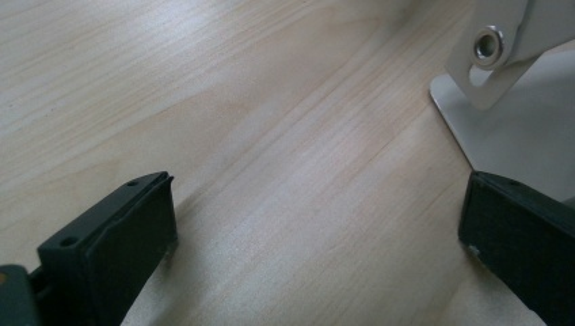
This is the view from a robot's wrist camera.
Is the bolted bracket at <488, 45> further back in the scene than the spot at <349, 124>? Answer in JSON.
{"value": false}

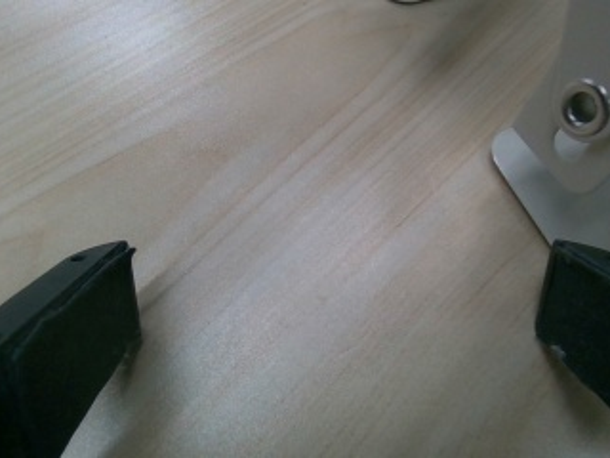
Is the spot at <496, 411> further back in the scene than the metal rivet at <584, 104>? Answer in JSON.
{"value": true}

